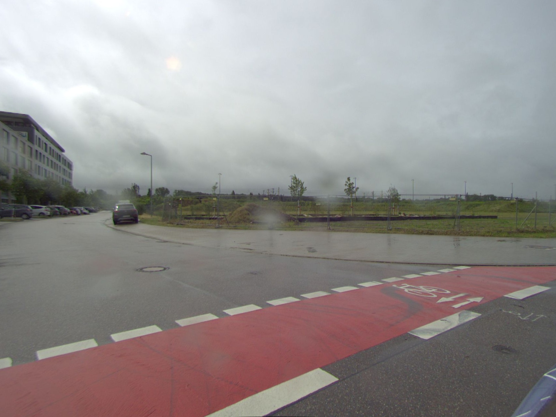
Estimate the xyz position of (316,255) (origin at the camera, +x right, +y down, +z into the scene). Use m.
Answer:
(1.19, 1.39, 10.71)

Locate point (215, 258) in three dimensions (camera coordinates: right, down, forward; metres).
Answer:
(-1.77, 1.36, 9.80)

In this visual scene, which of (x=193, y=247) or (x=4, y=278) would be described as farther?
(x=193, y=247)

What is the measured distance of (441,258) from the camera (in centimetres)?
973

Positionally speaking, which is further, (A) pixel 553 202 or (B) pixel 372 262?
(A) pixel 553 202

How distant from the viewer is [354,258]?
989 cm

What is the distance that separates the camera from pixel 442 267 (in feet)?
27.8

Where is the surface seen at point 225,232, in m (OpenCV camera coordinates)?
(-2.92, 1.28, 19.29)

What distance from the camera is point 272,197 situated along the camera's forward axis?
20.5 meters

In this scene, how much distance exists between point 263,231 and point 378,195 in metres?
6.79

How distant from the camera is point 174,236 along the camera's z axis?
17753mm

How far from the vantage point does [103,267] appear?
7888mm

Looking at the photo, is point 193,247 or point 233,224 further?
point 233,224

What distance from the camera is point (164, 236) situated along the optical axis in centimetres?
1808

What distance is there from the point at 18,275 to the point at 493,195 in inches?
784

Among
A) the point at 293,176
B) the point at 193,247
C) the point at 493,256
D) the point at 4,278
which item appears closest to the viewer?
the point at 4,278

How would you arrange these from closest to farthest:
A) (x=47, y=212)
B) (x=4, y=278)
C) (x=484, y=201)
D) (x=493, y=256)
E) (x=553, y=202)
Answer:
1. (x=4, y=278)
2. (x=493, y=256)
3. (x=484, y=201)
4. (x=553, y=202)
5. (x=47, y=212)

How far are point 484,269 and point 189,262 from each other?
23.5ft

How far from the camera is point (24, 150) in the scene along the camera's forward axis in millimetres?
77184

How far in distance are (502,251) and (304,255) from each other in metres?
6.33

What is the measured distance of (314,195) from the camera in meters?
20.3

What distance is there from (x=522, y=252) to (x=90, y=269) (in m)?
12.1

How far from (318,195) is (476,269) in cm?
1247
